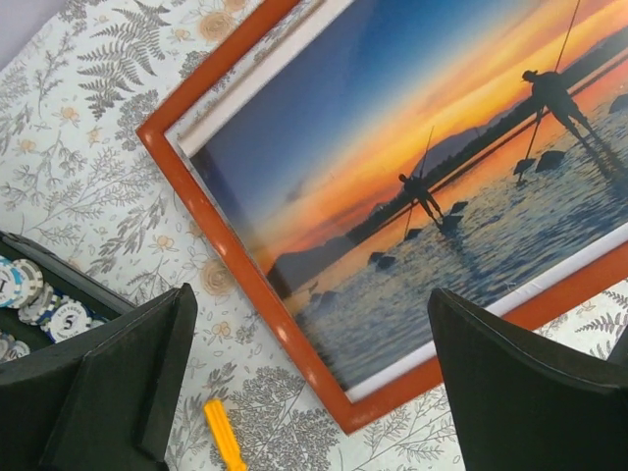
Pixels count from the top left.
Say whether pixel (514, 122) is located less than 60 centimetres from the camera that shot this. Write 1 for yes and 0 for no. 1
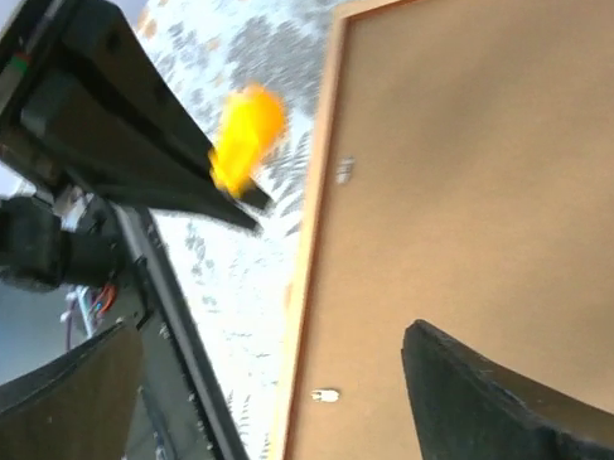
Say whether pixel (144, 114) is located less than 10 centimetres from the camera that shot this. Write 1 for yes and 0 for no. 0
